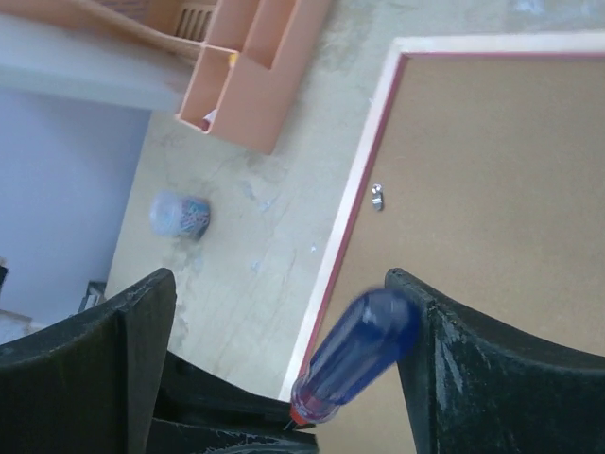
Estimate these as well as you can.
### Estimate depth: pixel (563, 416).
It's about 5.7 centimeters away.

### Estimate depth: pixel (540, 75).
It's about 29.2 centimeters away.

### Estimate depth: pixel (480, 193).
It's about 30.7 centimeters away.

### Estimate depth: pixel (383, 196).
It's about 36.0 centimeters away.

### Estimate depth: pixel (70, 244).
It's about 68.1 centimeters away.

